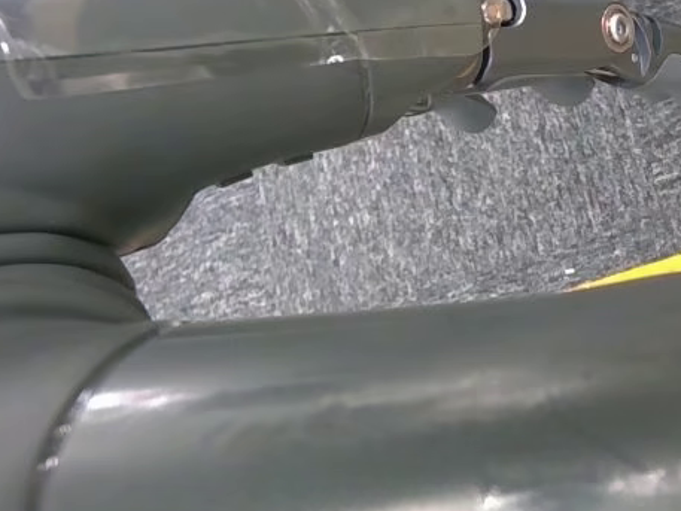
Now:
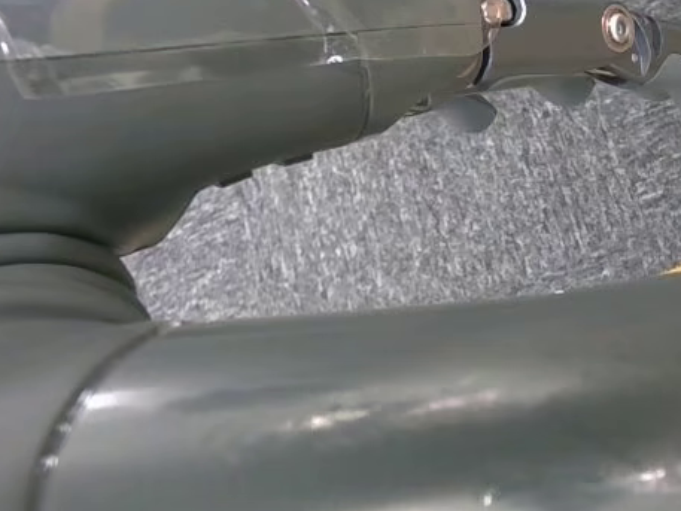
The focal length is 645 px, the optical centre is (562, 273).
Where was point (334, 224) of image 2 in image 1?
[348, 192]
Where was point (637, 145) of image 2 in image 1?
[654, 124]
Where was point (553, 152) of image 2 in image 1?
[570, 129]
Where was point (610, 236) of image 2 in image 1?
[623, 216]
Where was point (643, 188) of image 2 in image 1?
[658, 169]
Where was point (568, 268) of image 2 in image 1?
[580, 247]
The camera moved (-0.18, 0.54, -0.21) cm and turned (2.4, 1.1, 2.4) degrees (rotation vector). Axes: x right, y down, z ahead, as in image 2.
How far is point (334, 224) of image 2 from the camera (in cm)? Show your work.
In image 1: (348, 192)
Lens distortion: small
With the camera's turn undone = (348, 192) rotated by (-2.4, -1.1, -2.4) degrees = (332, 228)
Parallax in y = 228 - 224 = 4 px, too small to triangulate
Depth: about 75.6 cm
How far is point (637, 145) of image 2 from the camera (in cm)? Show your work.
In image 1: (654, 124)
Lens distortion: small
With the camera's turn undone = (654, 124) rotated by (-2.4, -1.1, -2.4) degrees = (635, 149)
Parallax in y = 149 - 145 = 4 px, too small to triangulate
Depth: about 68.3 cm
